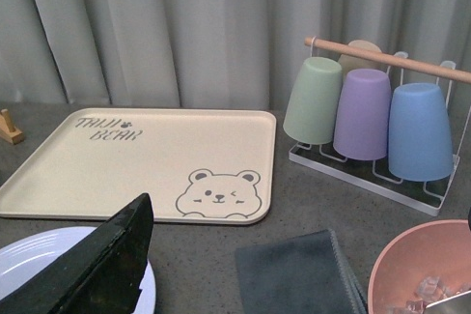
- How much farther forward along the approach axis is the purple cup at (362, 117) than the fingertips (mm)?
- About 345 mm.
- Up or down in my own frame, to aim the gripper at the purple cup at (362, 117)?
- Down.
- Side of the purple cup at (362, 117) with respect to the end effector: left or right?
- Right.
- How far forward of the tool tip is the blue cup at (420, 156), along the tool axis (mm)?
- About 296 mm.
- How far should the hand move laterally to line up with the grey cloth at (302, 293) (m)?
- 0.023 m to the right.
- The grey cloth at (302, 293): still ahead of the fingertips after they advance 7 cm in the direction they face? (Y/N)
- Y.
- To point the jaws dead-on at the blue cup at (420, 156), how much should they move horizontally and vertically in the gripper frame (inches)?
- 6.6 in to the right, 7.8 in down.
